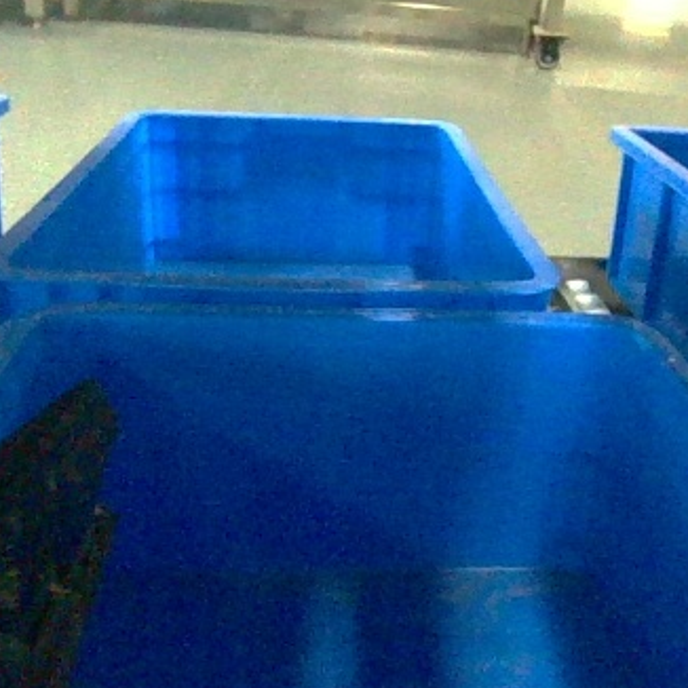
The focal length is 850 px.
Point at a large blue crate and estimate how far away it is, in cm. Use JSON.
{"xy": [193, 207], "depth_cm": 87.4}
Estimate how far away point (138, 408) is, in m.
0.440
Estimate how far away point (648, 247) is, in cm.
82.3
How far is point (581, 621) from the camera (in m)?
0.456
